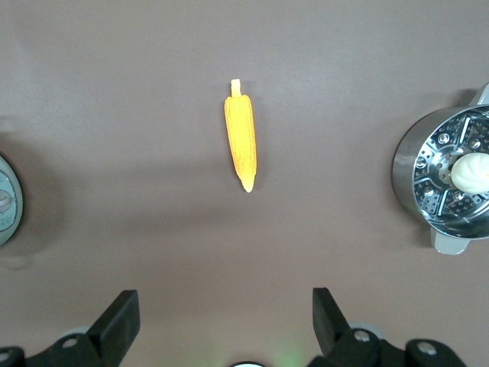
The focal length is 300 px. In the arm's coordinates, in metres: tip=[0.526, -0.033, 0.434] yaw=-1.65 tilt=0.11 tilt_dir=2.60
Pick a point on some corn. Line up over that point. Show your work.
Corn: pixel (238, 111)
Going straight down, the gripper lands at: (248, 171)
Error right in the image ≈ -0.017 m
Error up in the image ≈ 0.110 m
Image right, in the arm's axes = (cos(yaw), sin(yaw)) = (cos(-1.65), sin(-1.65)) = (-0.079, -0.997)
Image up, in the arm's axes = (-sin(yaw), cos(yaw)) = (0.997, -0.079)
Move = error right · image right + error up · image up = -0.017 · (-0.079, -0.997) + 0.110 · (0.997, -0.079) = (0.111, 0.008) m
Target = tip + move = (0.526, -0.033) + (0.111, 0.008) = (0.637, -0.025) m
Distance to move = √(0.111² + 0.008²) = 0.111 m
Lined up already (within 0.02 m)? 0.111 ≥ 0.02, so no
